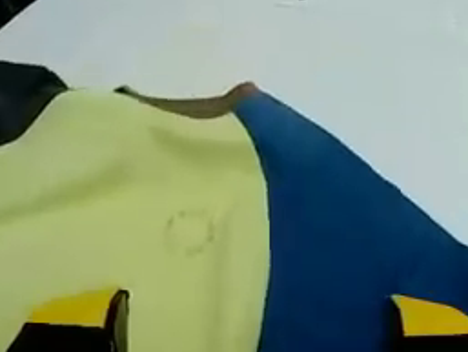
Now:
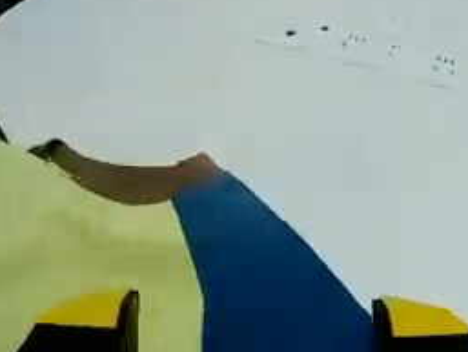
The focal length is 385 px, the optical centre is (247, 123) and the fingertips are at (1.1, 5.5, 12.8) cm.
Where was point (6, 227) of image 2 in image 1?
[83, 156]
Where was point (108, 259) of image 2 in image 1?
[183, 168]
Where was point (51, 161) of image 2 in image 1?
[127, 95]
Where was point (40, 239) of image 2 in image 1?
[118, 161]
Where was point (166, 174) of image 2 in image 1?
[221, 101]
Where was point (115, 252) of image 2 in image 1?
[190, 161]
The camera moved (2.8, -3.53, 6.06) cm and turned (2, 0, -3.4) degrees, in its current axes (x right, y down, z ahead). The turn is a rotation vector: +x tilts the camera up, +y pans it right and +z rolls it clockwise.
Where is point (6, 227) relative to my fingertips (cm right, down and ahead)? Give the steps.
Same point in image 1: (83, 156)
Lens distortion: too large to triangulate
Depth ~ 21.7 cm
Right of the camera ~ -16.3 cm
Down from the camera ~ 7.0 cm
From the fingertips = (right, down, depth) - fingertips = (-16.3, 7.0, 21.7) - (1.1, 5.5, 12.8) = (-17.4, 1.5, 8.9) cm
If I closed now, would that point be between the fingertips? no
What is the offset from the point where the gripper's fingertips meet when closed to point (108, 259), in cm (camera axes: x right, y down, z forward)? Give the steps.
Same point in image 1: (183, 168)
Lens distortion: too large to triangulate
Depth ~ 20.2 cm
Right of the camera ~ -8.0 cm
Down from the camera ~ 7.9 cm
From the fingertips = (right, down, depth) - fingertips = (-8.0, 7.9, 20.2) - (1.1, 5.5, 12.8) = (-9.1, 2.4, 7.4) cm
If I closed now, would that point be between the fingertips? no
